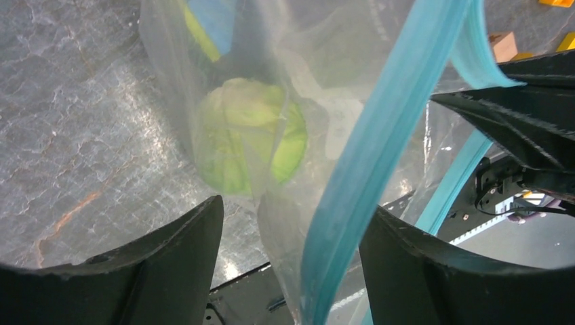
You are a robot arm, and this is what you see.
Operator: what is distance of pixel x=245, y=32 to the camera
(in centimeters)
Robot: 27.1 centimeters
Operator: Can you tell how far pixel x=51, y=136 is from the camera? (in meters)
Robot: 0.253 meters
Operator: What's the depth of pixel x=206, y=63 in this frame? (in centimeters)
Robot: 26.8 centimeters
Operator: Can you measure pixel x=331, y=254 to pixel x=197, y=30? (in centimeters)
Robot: 23.9 centimeters
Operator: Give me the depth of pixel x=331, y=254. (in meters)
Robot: 0.096 meters
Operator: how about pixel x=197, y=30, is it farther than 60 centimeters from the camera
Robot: no
